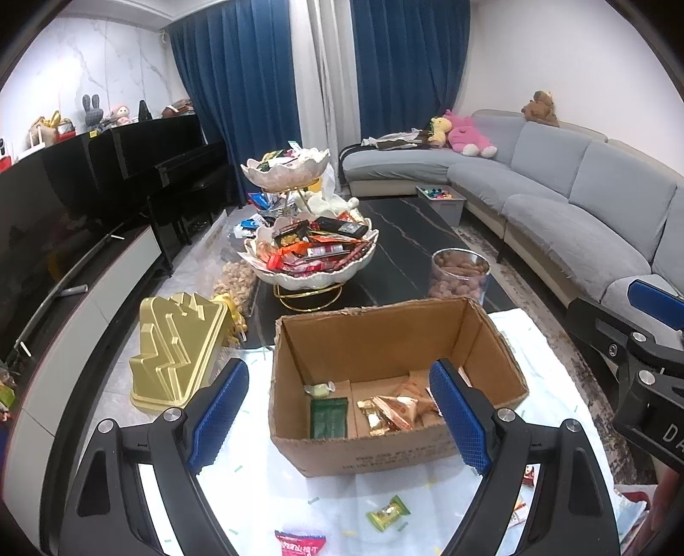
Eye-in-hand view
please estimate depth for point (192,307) Approx. 34.9 cm.
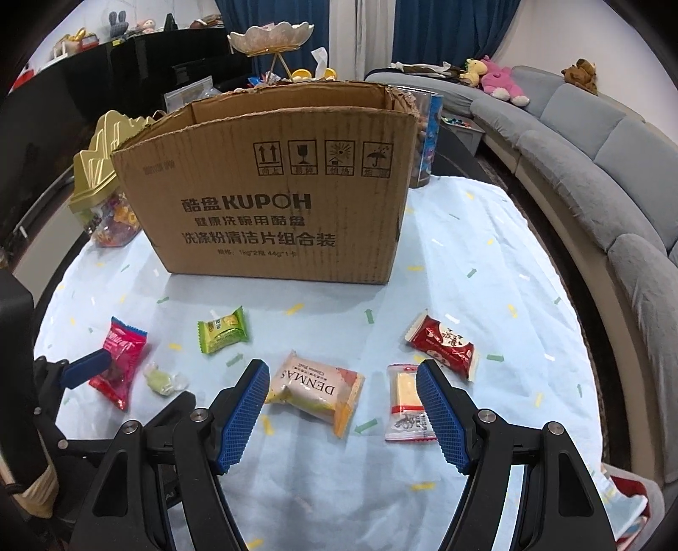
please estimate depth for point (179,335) Approx. 19.8 cm.
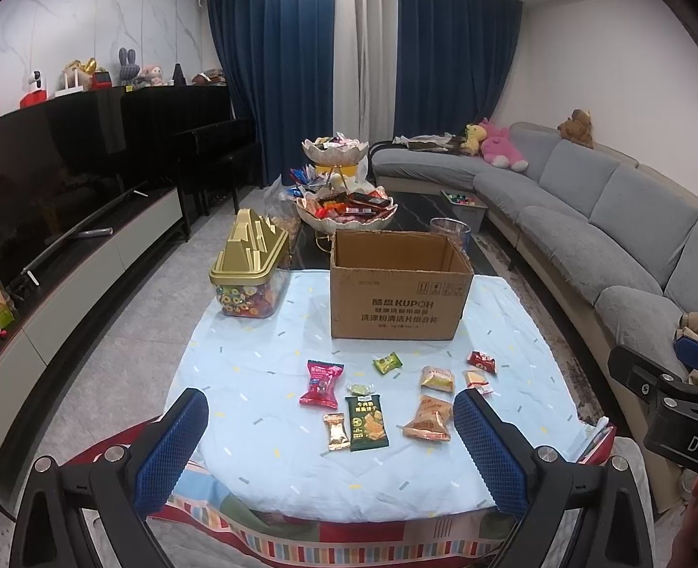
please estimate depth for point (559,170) Approx. 166.9 cm.
